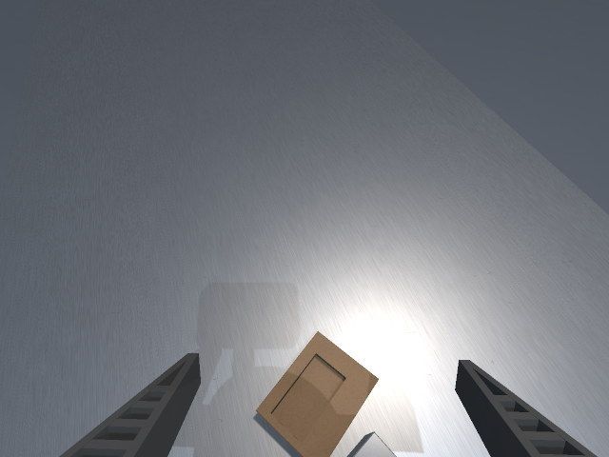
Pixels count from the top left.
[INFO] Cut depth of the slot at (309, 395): 6 millimeters
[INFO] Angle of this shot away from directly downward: 34°
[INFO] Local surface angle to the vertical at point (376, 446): 90°
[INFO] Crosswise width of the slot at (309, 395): 27 millimeters
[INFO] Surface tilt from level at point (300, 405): 0°
